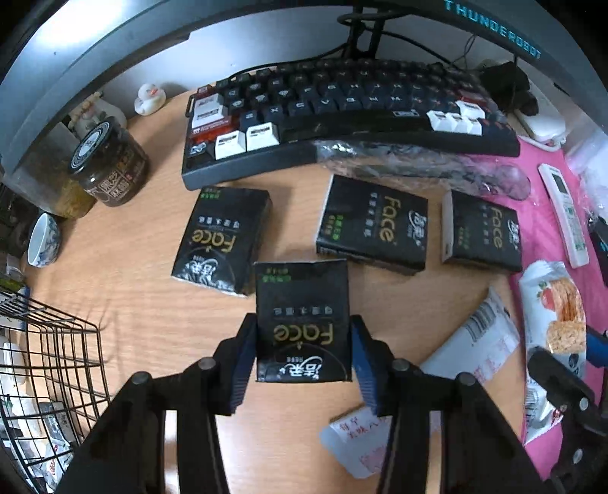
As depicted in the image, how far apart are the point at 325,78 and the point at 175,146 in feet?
0.490

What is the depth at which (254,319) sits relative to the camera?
11.0 cm

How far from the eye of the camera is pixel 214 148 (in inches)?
5.83

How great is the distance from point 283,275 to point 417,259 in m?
0.072

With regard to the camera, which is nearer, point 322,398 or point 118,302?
point 322,398

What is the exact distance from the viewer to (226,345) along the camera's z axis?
0.089m

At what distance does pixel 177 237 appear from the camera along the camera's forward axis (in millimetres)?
152

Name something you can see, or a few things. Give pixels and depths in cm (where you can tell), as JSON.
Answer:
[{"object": "keyboard", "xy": [342, 110], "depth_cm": 14.2}, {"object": "black wire basket", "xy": [49, 364]}, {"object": "cup", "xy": [43, 239]}, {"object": "jar", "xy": [110, 163], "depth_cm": 12.9}, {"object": "wooden desk", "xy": [125, 273], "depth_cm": 14.8}, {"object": "rubber duck", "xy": [150, 98], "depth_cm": 19.2}]

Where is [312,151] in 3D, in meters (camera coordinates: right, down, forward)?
(0.007, -0.072, 0.147)

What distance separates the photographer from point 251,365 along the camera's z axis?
0.098m

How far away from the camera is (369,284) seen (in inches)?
5.23

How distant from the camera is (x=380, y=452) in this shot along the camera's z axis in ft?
0.318

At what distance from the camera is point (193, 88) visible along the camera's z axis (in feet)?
0.730

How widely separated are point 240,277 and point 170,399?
0.240 ft

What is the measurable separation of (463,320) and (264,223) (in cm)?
14.2

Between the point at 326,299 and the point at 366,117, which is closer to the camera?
the point at 326,299

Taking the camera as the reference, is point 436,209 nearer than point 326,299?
No

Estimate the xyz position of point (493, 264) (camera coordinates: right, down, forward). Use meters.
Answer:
(0.119, 0.004, 0.109)
